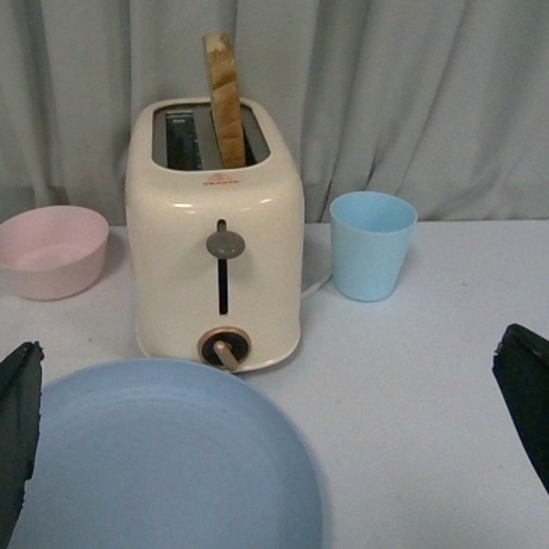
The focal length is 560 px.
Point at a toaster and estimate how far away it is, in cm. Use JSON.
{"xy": [215, 233], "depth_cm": 35.2}
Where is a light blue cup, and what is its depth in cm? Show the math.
Location: (370, 259)
Endpoints: (373, 192), (373, 301)
Apparent size = 301 - 192 = 109 px
Physical size ≈ 10.3 cm
Distance = focal length · physical size / apparent size = 560 · 10.3 / 109 = 52.9 cm
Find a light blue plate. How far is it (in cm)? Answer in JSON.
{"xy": [162, 454], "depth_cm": 37.1}
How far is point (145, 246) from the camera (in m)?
0.381
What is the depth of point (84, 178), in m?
0.583
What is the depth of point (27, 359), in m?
0.096
